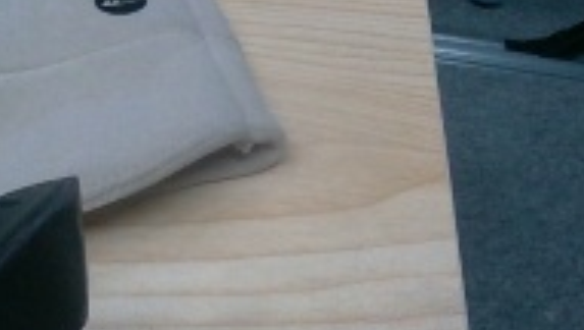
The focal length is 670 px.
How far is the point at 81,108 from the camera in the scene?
0.163 m

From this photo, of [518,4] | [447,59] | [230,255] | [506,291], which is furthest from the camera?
[518,4]

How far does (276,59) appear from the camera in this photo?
0.202 m

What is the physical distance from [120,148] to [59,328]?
7.6cm

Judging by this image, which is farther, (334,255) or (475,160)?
(475,160)

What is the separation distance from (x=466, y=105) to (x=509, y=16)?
33.1 cm

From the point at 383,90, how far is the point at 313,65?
2.2 cm

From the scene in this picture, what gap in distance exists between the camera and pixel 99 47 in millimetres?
178

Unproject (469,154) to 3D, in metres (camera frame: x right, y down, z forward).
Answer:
(0.293, -0.017, 1.100)

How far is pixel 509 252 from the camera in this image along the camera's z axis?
96.3cm

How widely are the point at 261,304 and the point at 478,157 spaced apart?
101.0cm

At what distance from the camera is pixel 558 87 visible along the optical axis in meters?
1.253

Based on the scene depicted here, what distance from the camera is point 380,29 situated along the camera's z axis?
0.718 ft

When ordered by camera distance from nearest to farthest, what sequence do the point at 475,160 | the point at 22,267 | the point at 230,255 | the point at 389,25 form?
the point at 22,267 < the point at 230,255 < the point at 389,25 < the point at 475,160

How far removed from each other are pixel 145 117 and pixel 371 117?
0.063 m

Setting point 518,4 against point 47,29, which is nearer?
point 47,29

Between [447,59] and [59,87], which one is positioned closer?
[59,87]

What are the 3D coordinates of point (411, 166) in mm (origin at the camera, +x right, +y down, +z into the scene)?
(31, 1, 174)

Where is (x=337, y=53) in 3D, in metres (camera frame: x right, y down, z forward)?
(0.014, -0.034, 0.206)

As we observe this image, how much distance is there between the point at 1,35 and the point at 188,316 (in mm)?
97

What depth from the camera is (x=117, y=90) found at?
16.8 cm

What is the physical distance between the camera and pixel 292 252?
5.90 inches

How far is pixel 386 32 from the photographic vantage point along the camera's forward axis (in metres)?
0.218
